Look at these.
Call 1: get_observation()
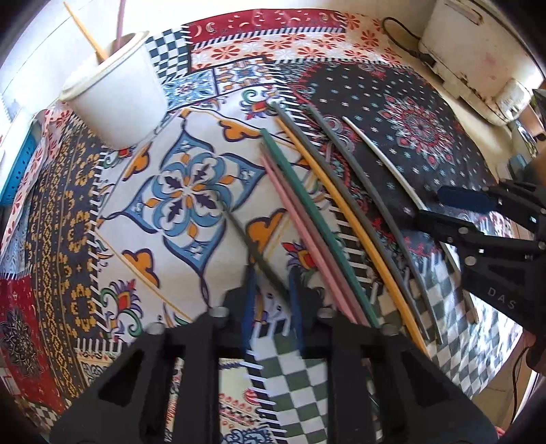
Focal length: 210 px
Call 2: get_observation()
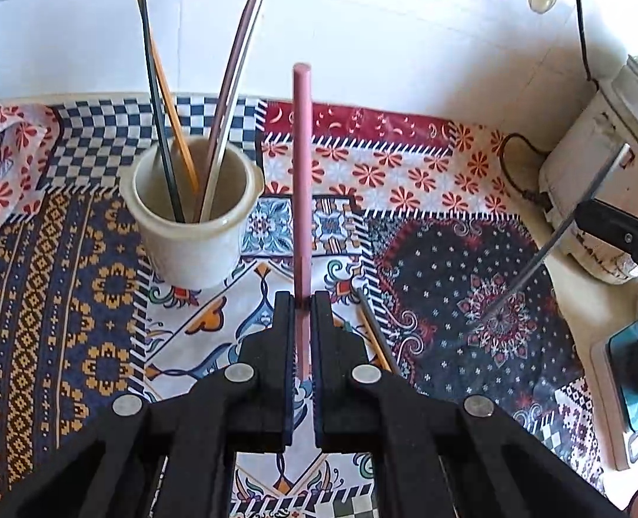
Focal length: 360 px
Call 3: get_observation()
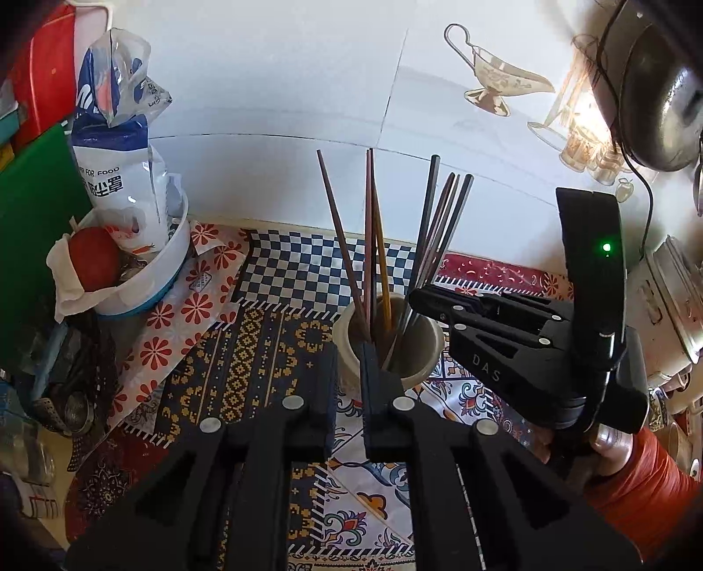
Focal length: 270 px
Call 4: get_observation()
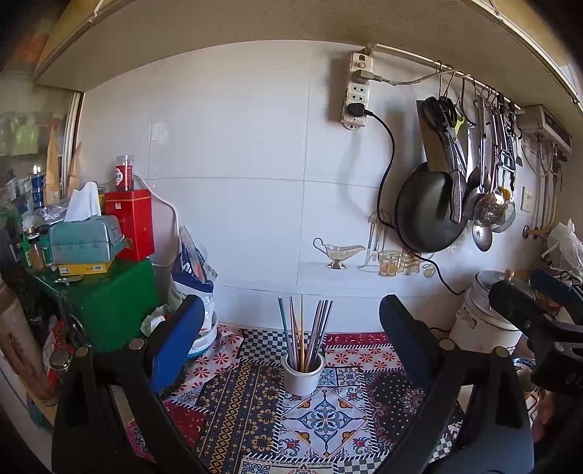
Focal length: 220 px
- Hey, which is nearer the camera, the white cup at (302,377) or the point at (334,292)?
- The white cup at (302,377)
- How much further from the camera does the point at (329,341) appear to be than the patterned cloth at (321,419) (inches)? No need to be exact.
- 10 inches
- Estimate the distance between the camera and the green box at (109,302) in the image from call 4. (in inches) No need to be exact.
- 14 inches
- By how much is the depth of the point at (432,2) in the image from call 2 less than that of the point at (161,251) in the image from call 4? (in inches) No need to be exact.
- 12 inches
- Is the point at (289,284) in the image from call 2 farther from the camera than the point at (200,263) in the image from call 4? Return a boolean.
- False
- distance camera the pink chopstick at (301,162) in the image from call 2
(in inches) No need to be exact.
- 5 inches
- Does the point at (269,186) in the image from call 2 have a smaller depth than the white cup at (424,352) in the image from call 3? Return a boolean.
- False
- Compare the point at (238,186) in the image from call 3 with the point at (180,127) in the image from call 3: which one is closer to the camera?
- The point at (180,127) in the image from call 3
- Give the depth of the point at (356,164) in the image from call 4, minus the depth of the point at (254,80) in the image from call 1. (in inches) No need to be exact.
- 12 inches
